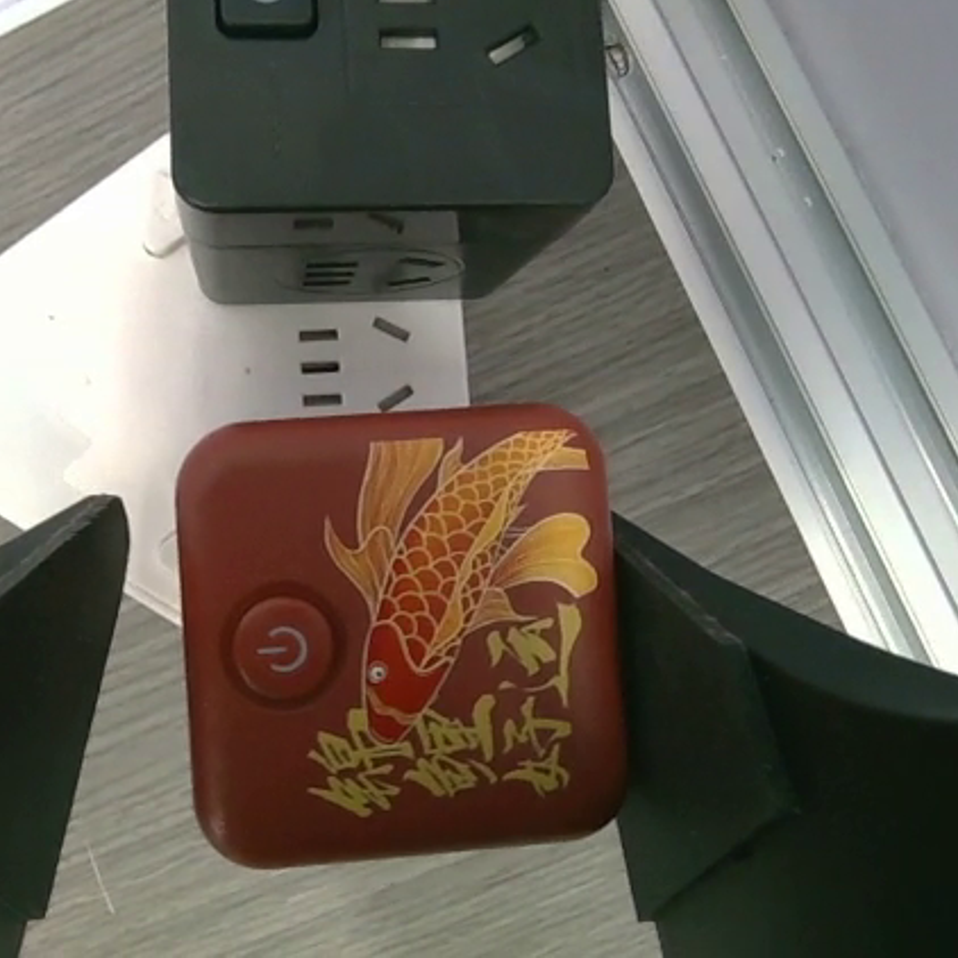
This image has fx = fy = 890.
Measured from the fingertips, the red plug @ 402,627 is 0.045 meters away.
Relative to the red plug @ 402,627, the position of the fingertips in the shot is higher.
